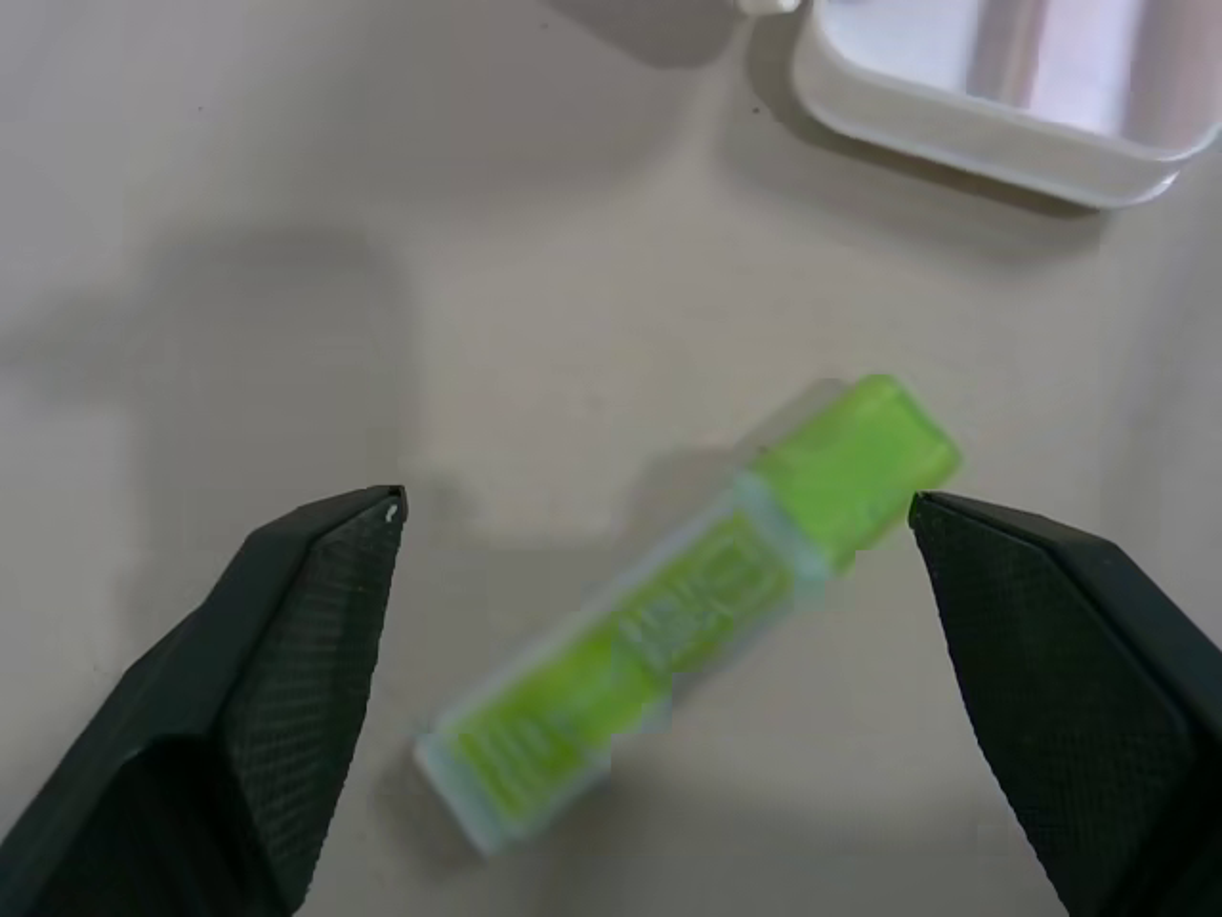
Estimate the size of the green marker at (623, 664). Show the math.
True span ≈ 11.3 cm
Endpoints: (450, 805), (927, 417)
Span in the image = √((927 - 450)² + (805 - 417)²) = 615 px
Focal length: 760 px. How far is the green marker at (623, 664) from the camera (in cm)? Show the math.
Distance from the camera = focal length × true span / span in the image = 760 × 11.3 / 615 = 14.0 cm
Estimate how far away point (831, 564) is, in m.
0.139
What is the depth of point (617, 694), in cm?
13.1
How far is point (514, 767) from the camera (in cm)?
12.8
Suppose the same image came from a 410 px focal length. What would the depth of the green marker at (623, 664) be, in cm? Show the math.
Distance from the camera = focal length × true span / span in the image = 410 × 11.3 / 615 = 7.5 cm
